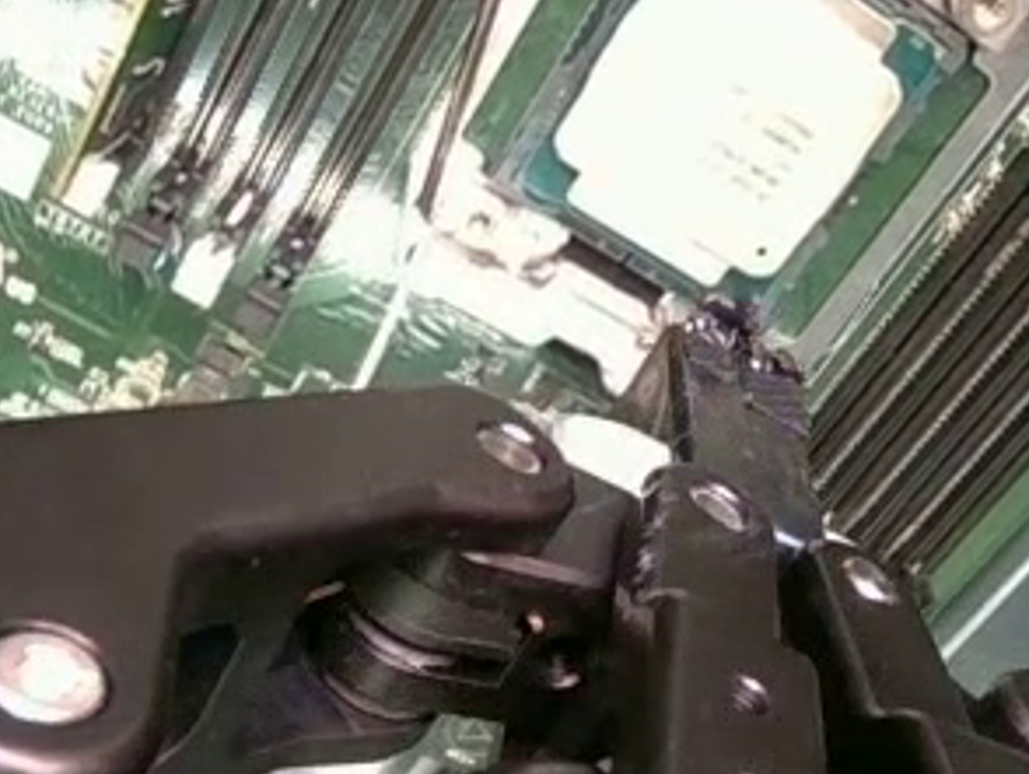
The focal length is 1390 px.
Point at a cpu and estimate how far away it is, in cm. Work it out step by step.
Position in the image: (736, 99)
Edge pixels: (613, 33), (846, 188)
Apparent span = sqrt((846 - 613)**2 + (188 - 33)**2) = 280 px
Physical span ~ 4.3 cm
Depth = focal length * physical span / apparent span = 1390 * 4.3 / 280 = 21.3 cm
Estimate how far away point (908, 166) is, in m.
0.221
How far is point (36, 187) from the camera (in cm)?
22.6
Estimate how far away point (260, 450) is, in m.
0.096
